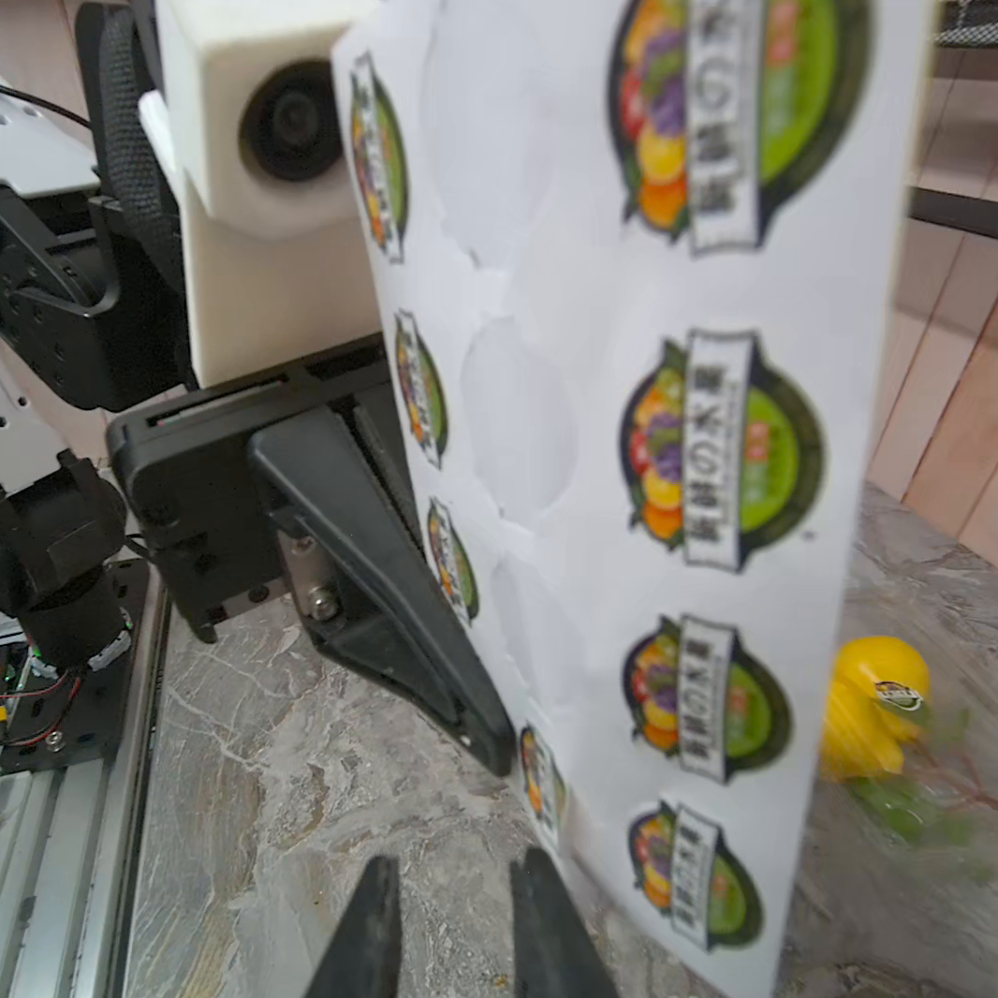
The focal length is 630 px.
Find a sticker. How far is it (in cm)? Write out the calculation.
Location: (720, 438)
Opposite edges: (652, 373), (778, 539)
Size in the image = √((778 - 652)² + (539 - 373)²) = 208 px
Physical size ≈ 1.9 cm
Distance = focal length · physical size / size in the image = 630 · 1.9 / 208 = 5.8 cm
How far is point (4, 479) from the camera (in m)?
0.372
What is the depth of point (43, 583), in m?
0.398
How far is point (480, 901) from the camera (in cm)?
34.2
